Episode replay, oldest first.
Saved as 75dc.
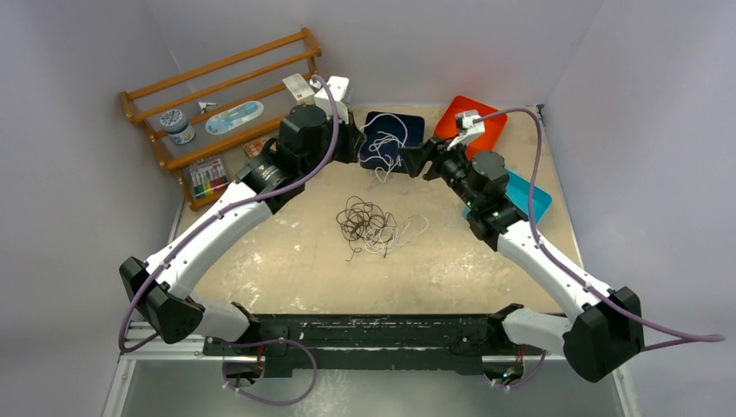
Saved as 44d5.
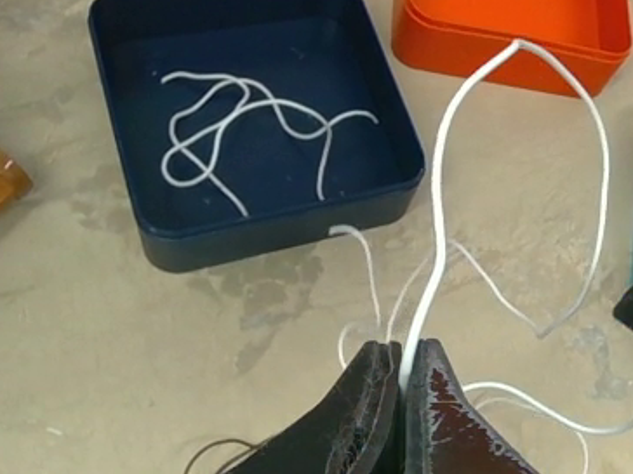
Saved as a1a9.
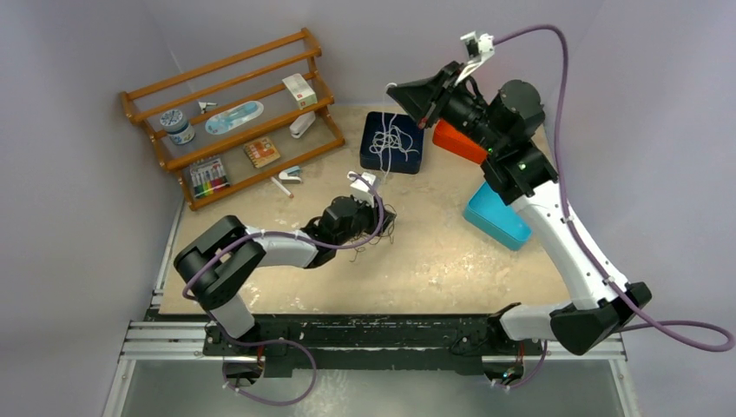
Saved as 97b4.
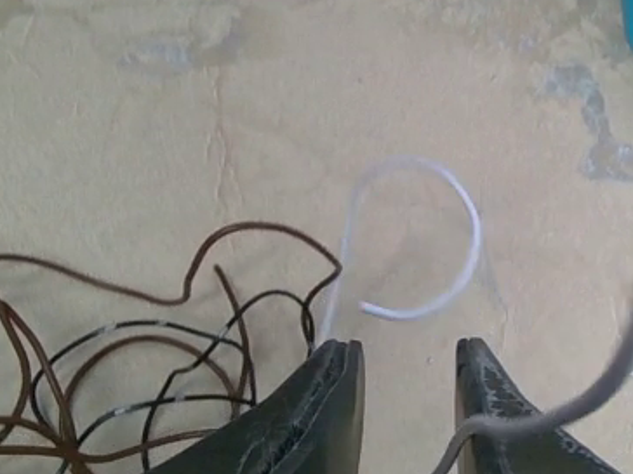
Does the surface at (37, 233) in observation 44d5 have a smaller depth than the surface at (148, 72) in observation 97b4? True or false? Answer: False
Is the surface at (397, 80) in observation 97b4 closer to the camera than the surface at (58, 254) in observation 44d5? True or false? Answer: True
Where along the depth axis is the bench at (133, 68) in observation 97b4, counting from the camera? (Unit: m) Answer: ~0.249 meters
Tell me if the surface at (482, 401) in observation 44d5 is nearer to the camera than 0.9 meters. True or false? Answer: True
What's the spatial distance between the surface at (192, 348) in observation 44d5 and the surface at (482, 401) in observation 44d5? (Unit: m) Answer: ~0.190 meters
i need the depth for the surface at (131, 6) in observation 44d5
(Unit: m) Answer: ~0.529 meters
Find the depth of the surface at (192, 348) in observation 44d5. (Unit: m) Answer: ~0.484 meters
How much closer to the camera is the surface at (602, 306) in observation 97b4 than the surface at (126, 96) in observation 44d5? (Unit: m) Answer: 0.285 meters
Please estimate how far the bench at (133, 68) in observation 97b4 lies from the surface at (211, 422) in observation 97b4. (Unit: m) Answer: ~0.114 meters
